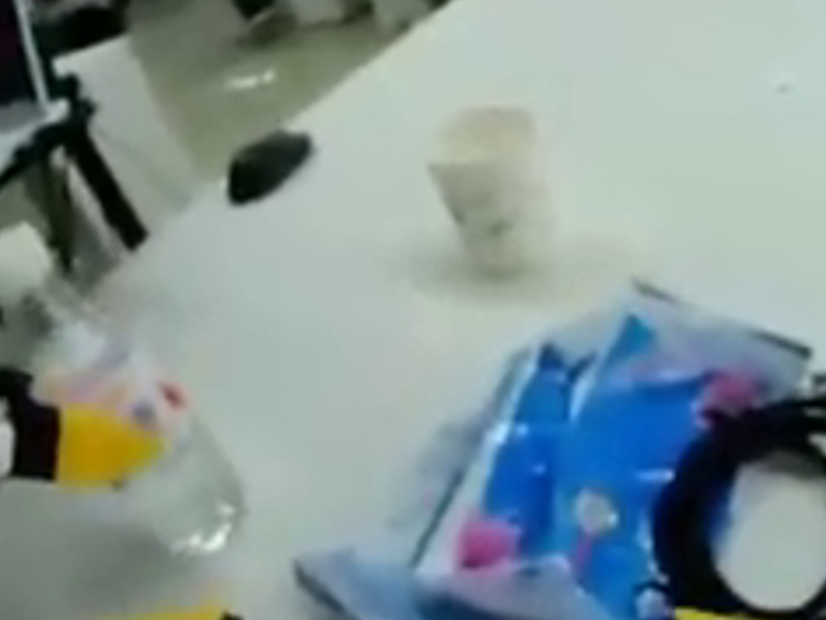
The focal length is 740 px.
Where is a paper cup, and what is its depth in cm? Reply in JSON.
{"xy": [484, 166], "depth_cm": 38.8}
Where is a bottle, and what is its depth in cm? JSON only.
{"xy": [82, 359], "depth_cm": 27.1}
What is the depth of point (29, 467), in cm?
24.0
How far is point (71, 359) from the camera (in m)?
0.269
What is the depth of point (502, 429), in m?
0.308
